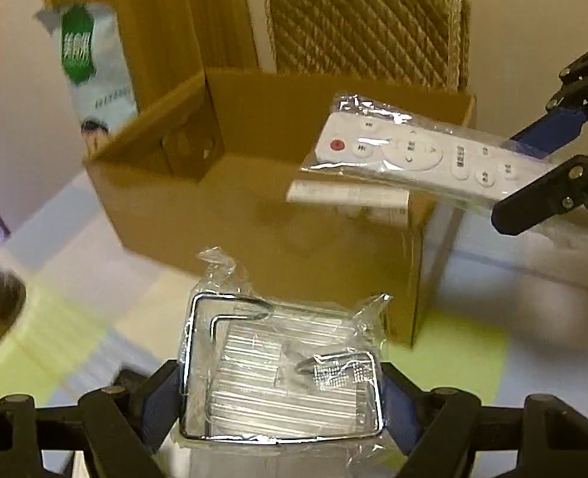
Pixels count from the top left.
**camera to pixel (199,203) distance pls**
Roughly 345 millimeters

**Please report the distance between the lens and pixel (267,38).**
Roughly 971 millimeters

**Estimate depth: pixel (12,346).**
Roughly 394 millimeters

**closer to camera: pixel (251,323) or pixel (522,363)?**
Pixel (251,323)

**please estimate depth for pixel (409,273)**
Roughly 285 millimeters

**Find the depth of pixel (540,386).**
Roughly 295 millimeters

